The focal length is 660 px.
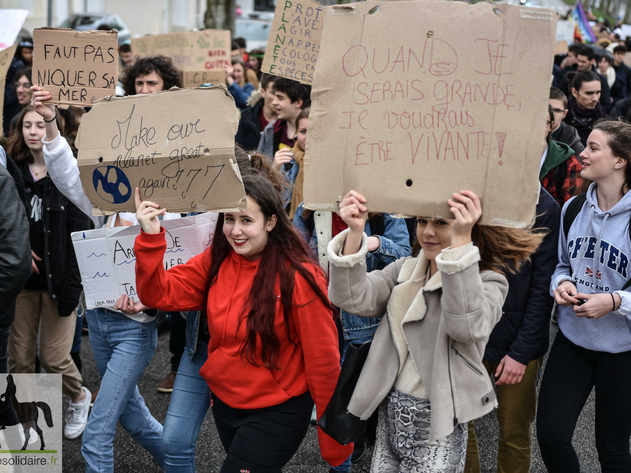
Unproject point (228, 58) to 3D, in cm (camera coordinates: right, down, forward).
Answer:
(-107, -219, 817)

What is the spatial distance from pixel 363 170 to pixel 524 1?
28.1 meters

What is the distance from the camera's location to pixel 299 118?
4211 mm

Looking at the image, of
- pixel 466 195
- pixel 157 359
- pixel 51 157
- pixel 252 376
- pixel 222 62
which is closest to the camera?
pixel 466 195

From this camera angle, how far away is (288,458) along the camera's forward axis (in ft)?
8.90

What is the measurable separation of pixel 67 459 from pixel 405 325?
101 inches

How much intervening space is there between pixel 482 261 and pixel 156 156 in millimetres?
1341

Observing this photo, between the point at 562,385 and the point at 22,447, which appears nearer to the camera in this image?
the point at 562,385

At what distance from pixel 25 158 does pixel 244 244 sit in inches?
81.6

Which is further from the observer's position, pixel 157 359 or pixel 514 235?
pixel 157 359

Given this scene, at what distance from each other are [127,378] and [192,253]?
668mm

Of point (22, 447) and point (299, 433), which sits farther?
point (22, 447)

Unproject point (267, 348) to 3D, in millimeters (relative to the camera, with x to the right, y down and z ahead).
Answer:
(-193, 445, 2641)

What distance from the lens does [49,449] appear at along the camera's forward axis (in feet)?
12.4

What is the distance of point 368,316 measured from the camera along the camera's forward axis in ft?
8.36

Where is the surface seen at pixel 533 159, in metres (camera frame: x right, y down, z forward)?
(0.66, -0.23, 2.00)

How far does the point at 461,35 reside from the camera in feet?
6.72

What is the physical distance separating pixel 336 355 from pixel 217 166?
90 centimetres

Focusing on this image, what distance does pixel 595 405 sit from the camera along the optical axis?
3.48 metres

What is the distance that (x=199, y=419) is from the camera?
2.98m

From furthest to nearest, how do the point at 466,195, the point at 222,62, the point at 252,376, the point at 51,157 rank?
the point at 222,62
the point at 51,157
the point at 252,376
the point at 466,195

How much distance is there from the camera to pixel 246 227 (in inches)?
107

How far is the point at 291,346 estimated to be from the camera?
2719mm
